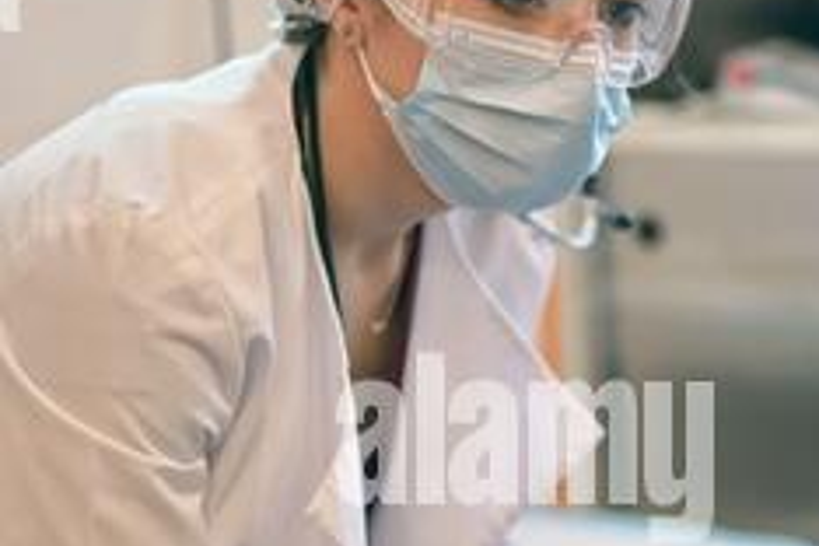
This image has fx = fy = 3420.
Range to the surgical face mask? 7.6 ft.
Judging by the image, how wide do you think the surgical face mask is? 0.5 ft.
